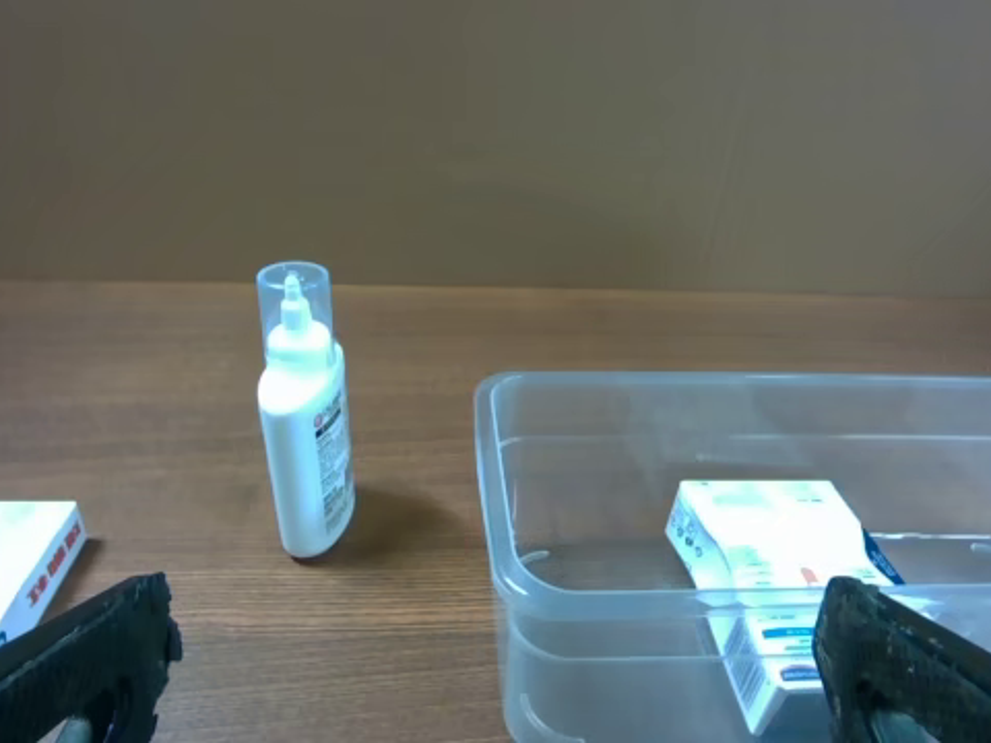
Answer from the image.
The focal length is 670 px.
Which way along the image's horizontal axis does the small white bottle at (302,382) need to go to meet the container at (989,473)? Select left or right.
[A] right [B] left

[A] right

Would a 9.9 cm advance along the gripper axis move the fingertips beyond the level of the small white bottle at (302,382)?
[A] No [B] Yes

[A] No

